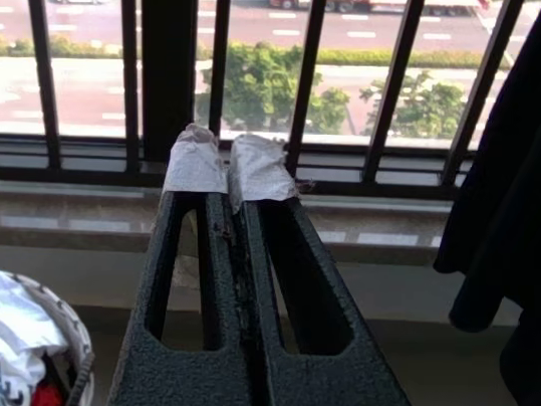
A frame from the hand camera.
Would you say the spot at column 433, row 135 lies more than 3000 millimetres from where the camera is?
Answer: No
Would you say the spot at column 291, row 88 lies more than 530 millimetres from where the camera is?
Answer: Yes
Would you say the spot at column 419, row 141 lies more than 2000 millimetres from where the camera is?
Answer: No
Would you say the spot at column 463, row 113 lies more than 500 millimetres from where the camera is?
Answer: Yes
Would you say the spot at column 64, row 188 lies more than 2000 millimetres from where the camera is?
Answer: No
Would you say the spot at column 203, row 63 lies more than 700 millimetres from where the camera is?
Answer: Yes
